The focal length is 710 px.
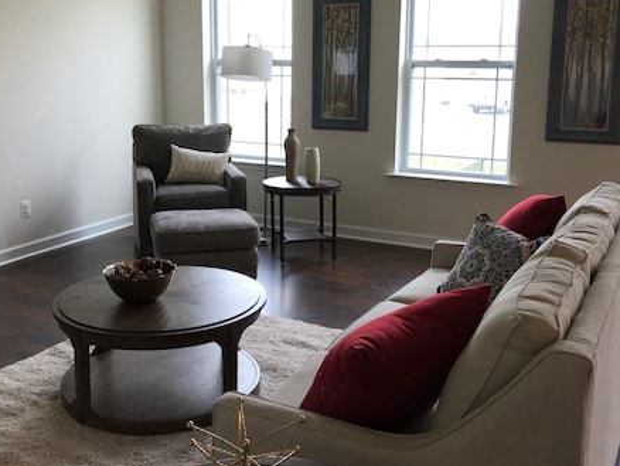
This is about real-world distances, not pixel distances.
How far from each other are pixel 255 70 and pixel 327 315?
2.02 metres

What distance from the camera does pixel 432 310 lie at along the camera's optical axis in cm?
169

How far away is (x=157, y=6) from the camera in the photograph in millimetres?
6078

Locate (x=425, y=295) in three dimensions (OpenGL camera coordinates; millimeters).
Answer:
(471, -253, -2956)

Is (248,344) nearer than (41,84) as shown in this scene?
Yes

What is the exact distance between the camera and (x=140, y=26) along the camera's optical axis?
5.91 m

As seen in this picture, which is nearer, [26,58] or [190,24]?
[26,58]

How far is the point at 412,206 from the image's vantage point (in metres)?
5.44

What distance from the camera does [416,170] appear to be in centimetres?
550

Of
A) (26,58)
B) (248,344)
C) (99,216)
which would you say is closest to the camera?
(248,344)

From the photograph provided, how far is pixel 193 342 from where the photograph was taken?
2600 millimetres

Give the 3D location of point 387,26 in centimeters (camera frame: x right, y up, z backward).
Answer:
(57, 153, -523)

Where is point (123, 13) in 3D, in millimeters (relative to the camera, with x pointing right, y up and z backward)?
(-1533, 1806, -5715)

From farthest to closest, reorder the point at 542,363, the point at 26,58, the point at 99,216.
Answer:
the point at 99,216
the point at 26,58
the point at 542,363

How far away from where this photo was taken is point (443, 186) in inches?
209

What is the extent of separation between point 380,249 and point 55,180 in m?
2.50

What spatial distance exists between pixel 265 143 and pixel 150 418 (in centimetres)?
333

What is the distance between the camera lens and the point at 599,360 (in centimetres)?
153

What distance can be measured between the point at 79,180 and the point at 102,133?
44cm

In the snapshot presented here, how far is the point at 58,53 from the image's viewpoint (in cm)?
514

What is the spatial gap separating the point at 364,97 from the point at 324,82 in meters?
0.35

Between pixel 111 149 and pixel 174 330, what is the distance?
3.58 metres

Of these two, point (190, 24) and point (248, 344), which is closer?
point (248, 344)
